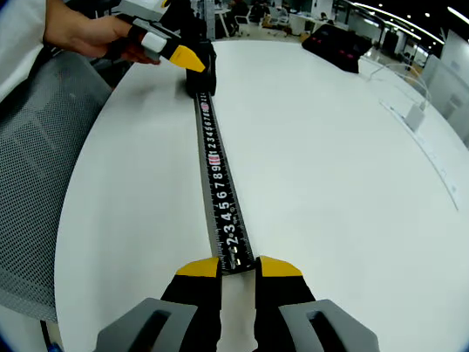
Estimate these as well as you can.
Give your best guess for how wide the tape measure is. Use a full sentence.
The true width of the tape measure is 0.025 metres.
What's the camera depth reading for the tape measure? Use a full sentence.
The distance between the lens and the tape measure is 0.122 metres.
